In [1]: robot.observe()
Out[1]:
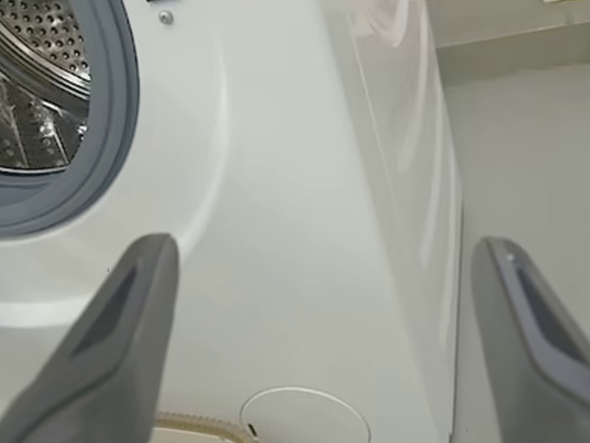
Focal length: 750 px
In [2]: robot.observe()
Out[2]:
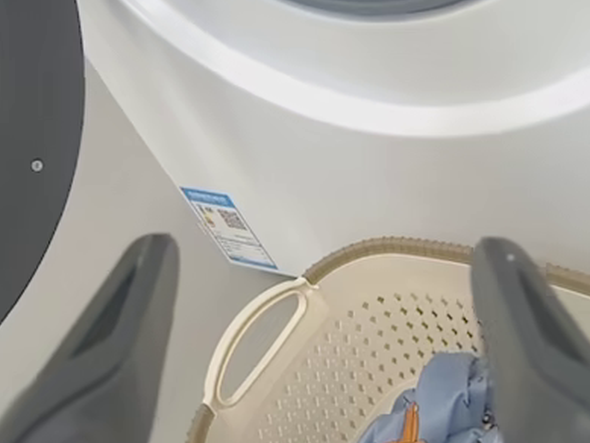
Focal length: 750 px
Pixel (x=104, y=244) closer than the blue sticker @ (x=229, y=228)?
no

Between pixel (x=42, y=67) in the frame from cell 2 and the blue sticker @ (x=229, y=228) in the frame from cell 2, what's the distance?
roughly 0.264 m

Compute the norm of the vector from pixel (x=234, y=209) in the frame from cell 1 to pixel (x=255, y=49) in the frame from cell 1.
0.115 m

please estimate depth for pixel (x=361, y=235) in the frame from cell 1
Somewhere near 0.468 m.

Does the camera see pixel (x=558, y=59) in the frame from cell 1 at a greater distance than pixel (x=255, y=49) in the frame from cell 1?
yes

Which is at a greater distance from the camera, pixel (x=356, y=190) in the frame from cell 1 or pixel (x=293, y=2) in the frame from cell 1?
Pixel (x=356, y=190) in the frame from cell 1 lies farther out.

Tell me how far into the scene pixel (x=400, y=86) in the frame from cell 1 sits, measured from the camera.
0.558 m.

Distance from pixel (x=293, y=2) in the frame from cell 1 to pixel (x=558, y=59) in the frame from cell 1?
The distance is about 0.825 m.

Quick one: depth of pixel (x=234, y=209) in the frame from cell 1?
I'd estimate 0.477 m.

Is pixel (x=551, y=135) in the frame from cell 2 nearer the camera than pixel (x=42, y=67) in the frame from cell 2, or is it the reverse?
Pixel (x=551, y=135) in the frame from cell 2.

